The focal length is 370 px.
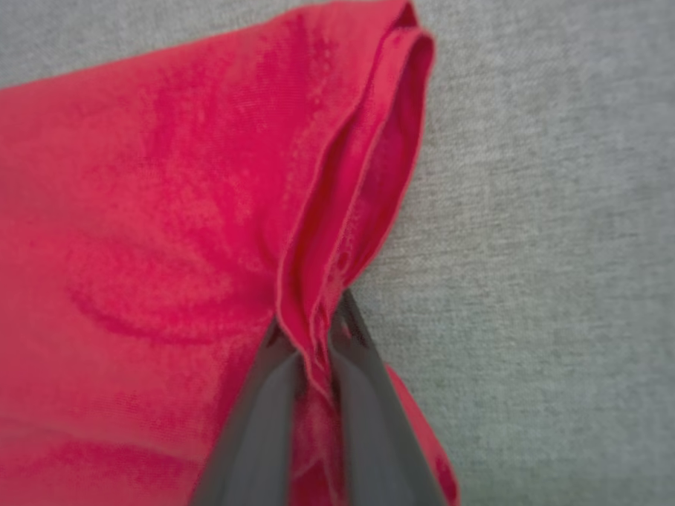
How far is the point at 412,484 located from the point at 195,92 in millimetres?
99

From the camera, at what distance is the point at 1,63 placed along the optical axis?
0.352 feet

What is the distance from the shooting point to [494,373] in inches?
3.66

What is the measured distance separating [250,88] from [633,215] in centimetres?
9.5

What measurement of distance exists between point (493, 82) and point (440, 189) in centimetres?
2.8

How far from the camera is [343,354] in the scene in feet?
0.253

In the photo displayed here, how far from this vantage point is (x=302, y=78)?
3.49 inches

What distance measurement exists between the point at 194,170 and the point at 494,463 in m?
0.109

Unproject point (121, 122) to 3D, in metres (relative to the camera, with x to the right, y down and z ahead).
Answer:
(-0.061, -0.037, 0.097)

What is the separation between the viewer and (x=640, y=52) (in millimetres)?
86

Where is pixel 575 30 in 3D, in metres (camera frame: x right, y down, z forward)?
(0.055, -0.051, 0.087)

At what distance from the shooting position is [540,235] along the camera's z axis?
0.295ft

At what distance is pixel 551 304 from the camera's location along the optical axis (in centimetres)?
9.0

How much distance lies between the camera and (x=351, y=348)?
0.079m

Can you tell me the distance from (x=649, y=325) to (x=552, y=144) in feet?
0.154

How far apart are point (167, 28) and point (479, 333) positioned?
0.119 meters

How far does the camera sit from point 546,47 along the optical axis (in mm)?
88

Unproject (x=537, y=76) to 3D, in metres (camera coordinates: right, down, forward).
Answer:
(0.046, -0.041, 0.089)
